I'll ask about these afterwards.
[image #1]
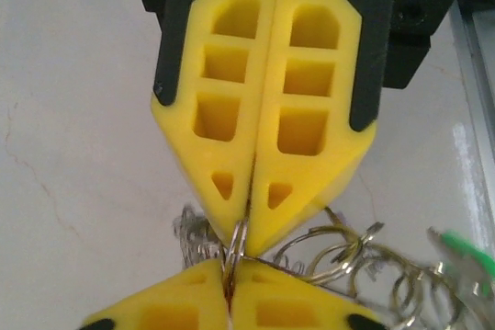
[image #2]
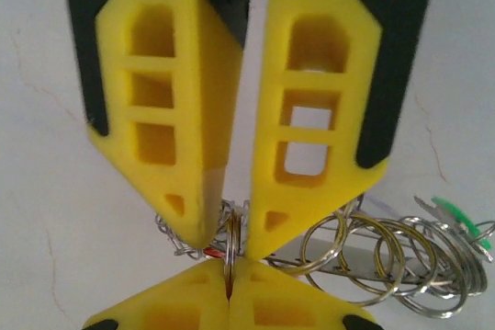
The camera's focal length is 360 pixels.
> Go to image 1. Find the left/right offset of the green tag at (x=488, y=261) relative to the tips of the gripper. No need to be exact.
right 0.17 m
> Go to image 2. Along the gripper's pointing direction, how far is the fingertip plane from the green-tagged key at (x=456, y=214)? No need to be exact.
0.12 m
